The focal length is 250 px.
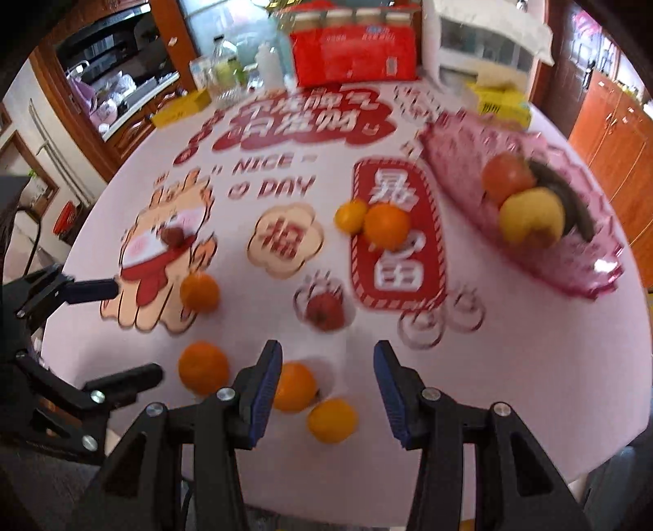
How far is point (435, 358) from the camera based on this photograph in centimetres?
18.3

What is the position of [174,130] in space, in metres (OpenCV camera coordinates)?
(-0.400, -0.394, 0.474)

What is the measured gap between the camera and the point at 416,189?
0.26m

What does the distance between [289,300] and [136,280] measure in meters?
0.22

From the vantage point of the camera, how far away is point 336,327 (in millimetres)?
193

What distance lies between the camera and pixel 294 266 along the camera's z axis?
23.7 cm

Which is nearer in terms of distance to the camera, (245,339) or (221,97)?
(245,339)

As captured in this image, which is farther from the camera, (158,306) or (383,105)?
(383,105)

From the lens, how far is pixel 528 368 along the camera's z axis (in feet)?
0.53

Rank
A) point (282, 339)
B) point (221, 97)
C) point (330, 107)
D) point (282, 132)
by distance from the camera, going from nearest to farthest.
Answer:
1. point (282, 339)
2. point (282, 132)
3. point (330, 107)
4. point (221, 97)

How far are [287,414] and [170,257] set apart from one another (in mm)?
232

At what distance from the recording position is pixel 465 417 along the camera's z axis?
66mm

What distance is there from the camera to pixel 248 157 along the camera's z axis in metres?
0.34

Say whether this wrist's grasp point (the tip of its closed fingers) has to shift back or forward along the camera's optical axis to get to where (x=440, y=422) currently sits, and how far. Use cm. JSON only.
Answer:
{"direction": "back", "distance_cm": 6.8}

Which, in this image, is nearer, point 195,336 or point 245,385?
point 245,385

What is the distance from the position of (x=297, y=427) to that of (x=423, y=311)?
14.2cm

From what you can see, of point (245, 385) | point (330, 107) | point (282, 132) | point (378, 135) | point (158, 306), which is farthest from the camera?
point (330, 107)

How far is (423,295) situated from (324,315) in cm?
9.1

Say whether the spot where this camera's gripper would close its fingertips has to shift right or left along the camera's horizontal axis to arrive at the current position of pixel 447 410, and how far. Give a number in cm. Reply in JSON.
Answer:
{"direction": "right", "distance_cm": 3.8}

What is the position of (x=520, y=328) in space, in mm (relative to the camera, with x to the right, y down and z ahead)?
(182, 44, 179)

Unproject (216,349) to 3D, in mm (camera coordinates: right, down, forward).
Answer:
(-92, 56, 187)

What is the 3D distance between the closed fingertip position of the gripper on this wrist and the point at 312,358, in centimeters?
7.4

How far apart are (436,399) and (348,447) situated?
0.411 ft

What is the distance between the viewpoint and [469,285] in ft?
0.68

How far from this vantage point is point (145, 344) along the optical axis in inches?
8.60

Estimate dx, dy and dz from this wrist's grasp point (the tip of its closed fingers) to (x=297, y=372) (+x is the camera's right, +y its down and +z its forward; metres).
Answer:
(-0.022, 0.027, 0.036)

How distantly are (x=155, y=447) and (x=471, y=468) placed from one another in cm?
21.5
